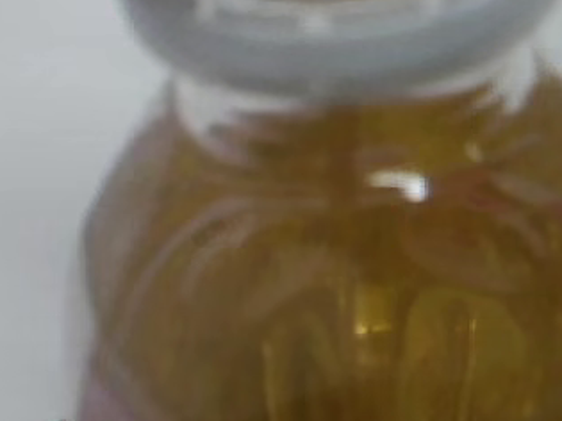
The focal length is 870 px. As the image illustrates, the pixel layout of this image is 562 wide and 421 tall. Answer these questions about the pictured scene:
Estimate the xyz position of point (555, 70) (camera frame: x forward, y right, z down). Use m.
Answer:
(0.305, 0.098, -0.050)

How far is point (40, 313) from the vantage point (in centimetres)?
31.9

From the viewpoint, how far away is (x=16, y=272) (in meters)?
0.34

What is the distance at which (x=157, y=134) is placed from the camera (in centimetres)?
35.9

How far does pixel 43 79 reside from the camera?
40.6 cm

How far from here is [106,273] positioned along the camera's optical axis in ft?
1.03

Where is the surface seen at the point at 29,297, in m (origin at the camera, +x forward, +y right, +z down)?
(0.325, -0.089, 0.030)

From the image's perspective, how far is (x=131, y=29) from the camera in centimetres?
40.8

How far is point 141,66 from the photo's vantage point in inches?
15.27

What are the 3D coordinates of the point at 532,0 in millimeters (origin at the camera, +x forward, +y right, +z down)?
(339, 100, -83)

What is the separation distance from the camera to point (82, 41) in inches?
16.29

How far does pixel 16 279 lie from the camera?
0.33 metres
